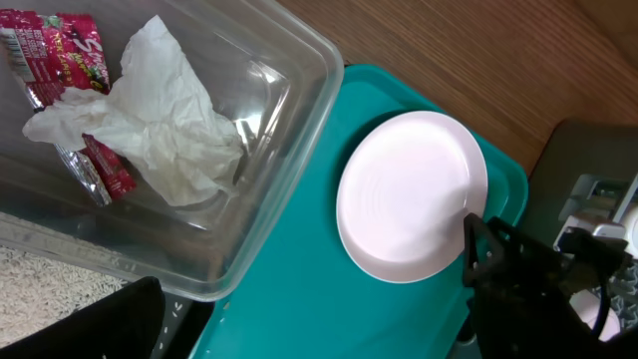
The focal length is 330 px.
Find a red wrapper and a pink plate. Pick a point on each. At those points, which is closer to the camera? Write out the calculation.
Red wrapper: at (52, 43), depth ≈ 22.0 cm
Pink plate: at (413, 184), depth ≈ 35.7 cm
Compare the depths: 22.0 < 35.7
Closer to the camera: red wrapper
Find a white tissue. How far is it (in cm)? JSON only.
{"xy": [156, 121], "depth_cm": 24.1}
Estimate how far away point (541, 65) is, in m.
0.39
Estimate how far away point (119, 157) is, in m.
0.24
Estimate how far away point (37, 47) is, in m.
0.21
